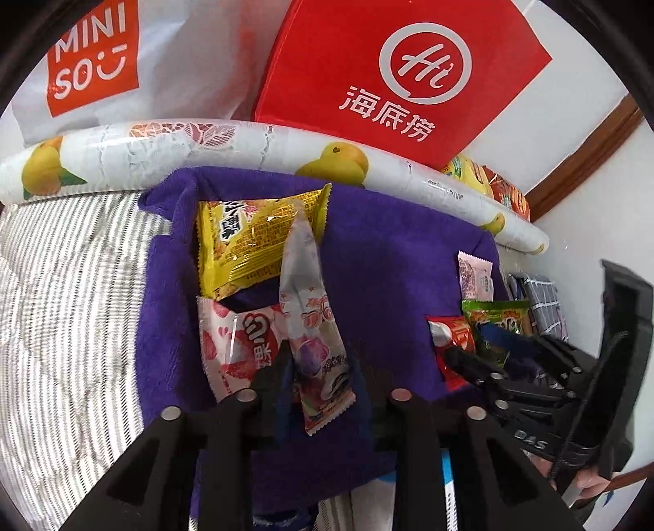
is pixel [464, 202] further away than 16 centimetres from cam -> Yes
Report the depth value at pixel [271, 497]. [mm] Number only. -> 87
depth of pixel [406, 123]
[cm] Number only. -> 19
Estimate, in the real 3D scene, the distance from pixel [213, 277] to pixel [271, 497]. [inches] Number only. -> 5
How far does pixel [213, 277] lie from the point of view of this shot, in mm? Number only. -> 133
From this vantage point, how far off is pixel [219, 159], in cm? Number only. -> 14
